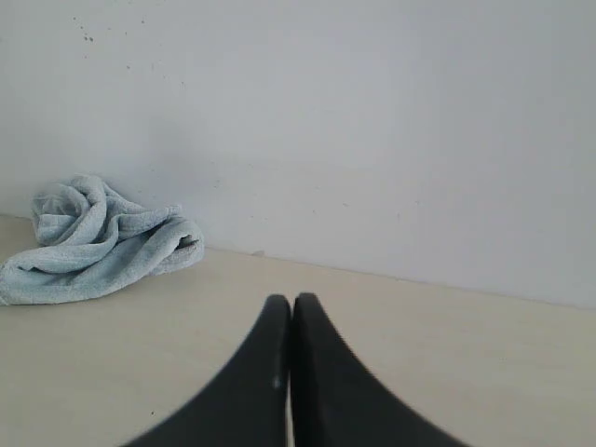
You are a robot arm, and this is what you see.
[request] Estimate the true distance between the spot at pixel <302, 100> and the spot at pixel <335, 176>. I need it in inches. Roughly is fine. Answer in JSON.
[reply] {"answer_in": 5}
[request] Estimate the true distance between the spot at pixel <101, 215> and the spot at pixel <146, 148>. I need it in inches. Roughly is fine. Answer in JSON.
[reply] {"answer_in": 5}
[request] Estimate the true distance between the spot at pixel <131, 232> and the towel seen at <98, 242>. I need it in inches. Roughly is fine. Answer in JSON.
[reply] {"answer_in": 2}
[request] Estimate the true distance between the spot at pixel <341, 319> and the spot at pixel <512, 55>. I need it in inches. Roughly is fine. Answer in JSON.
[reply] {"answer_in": 16}
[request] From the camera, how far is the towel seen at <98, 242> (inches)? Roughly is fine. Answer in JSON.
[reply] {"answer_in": 25}
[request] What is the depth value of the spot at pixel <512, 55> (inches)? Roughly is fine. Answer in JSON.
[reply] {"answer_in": 23}
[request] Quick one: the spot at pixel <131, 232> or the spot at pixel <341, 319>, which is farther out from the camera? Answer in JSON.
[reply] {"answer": "spot at pixel <131, 232>"}
